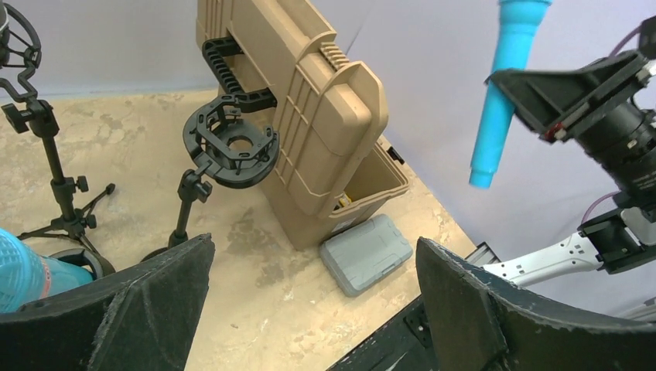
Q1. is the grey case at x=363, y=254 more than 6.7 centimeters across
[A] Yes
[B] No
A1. [A] Yes

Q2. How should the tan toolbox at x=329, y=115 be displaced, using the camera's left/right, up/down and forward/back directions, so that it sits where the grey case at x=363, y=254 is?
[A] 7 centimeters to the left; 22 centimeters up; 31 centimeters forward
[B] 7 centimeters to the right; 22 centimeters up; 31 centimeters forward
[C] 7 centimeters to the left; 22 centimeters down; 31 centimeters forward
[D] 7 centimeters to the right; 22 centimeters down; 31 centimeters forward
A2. [D] 7 centimeters to the right; 22 centimeters down; 31 centimeters forward

